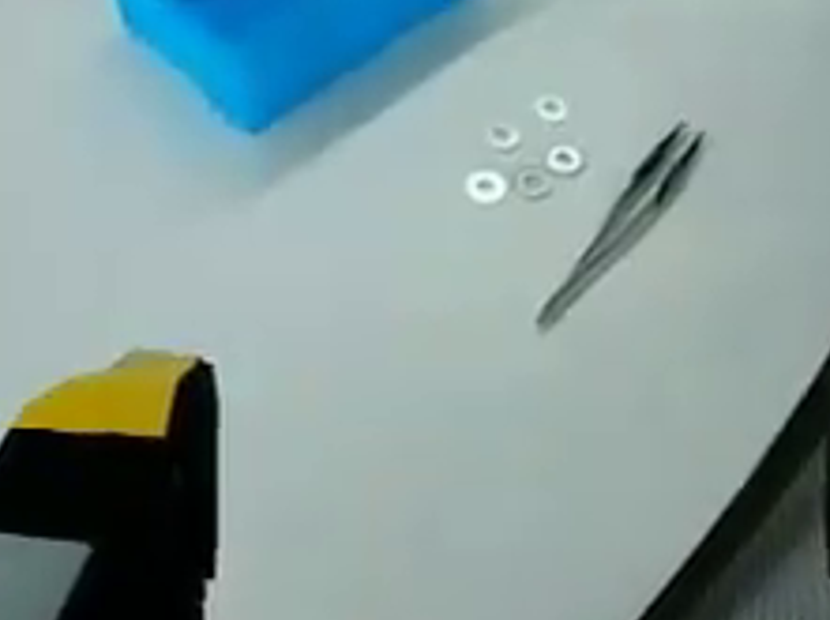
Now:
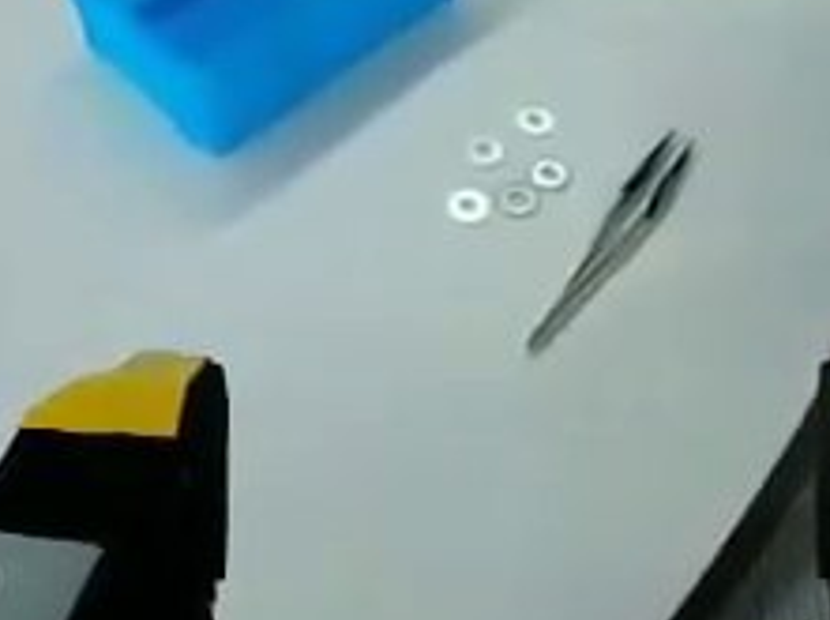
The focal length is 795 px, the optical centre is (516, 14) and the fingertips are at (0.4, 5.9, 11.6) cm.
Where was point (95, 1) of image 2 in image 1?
out of view
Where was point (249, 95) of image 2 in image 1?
[281, 76]
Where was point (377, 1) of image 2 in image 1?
out of view
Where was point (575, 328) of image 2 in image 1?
[582, 307]
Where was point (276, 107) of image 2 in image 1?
[306, 87]
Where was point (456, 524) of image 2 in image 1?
[461, 494]
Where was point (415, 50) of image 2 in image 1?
[439, 38]
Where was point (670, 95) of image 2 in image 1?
[684, 87]
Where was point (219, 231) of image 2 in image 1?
[246, 208]
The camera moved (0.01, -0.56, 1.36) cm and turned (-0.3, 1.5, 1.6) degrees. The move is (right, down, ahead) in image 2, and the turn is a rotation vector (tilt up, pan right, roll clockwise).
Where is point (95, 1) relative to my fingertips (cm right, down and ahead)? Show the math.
Same point in image 1: out of view, so can't triangulate
Depth by eye ≈ 29.4 cm
Right of the camera ≈ -17.3 cm
Down from the camera ≈ -0.5 cm
Offset = (right, down, depth) − fingertips = (-17.3, -0.5, 29.4) − (0.4, 5.9, 11.6) = (-17.7, -6.4, 17.8) cm
Between the fingers? no
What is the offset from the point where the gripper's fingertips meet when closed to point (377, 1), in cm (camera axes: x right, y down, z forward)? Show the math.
Same point in image 1: out of view, so can't triangulate
Depth by eye ≈ 34.6 cm
Right of the camera = (x − centre x) × depth / focal length = (377 − 516) × 34.6 / 795 = -6.0 cm
Down from the camera = (y − centre y) × depth / focal length = (1 − 14) × 34.6 / 795 = -0.6 cm
Offset = (right, down, depth) − fingertips = (-6.0, -0.6, 34.6) − (0.4, 5.9, 11.6) = (-6.4, -6.5, 23.0) cm
Between the fingers? no
